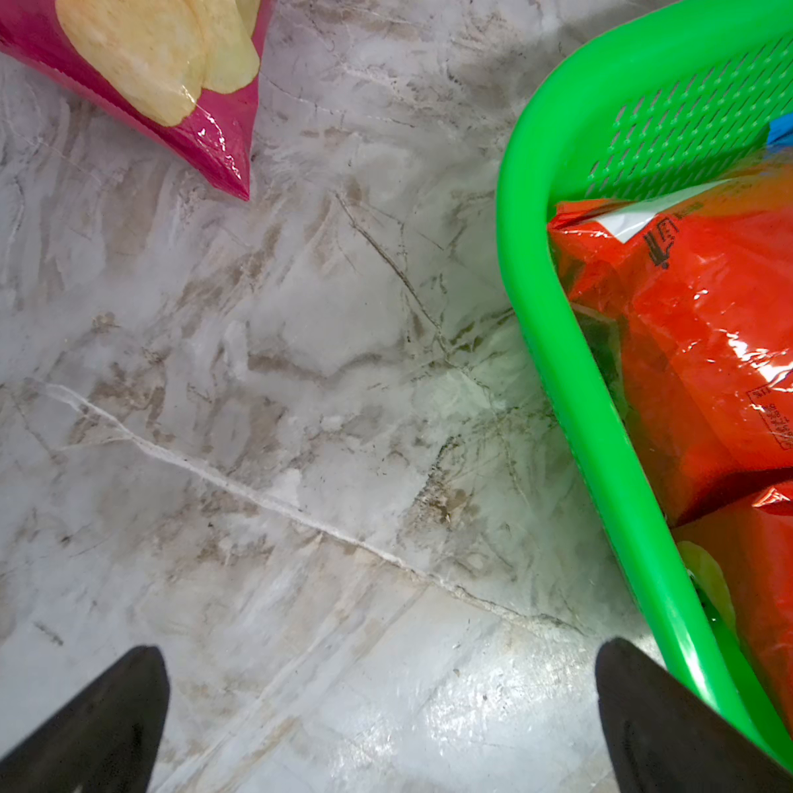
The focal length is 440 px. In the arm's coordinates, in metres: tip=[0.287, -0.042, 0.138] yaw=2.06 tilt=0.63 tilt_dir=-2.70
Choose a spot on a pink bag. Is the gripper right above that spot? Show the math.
Pink bag: at (164, 84)
Spot straight below the gripper: (372, 564)
Gap right in the picture ≈ -0.086 m
Gap up in the picture ≈ 0.191 m
Picture right, in the arm's axes = (cos(yaw), sin(yaw)) = (cos(2.06), sin(2.06)) = (-0.470, 0.883)
Picture up, in the arm's axes = (-sin(yaw), cos(yaw)) = (-0.883, -0.470)
Move = gap right · picture right + gap up · picture up = -0.086 · (-0.470, 0.883) + 0.191 · (-0.883, -0.470) = (-0.128, -0.166) m
Goal = tip + move = (0.287, -0.042) + (-0.128, -0.166) = (0.159, -0.208) m
Distance to move = √((-0.128)² + (-0.166)²) = 0.210 m
Lined up (within 0.02 m)? 0.210 ≥ 0.02, so no
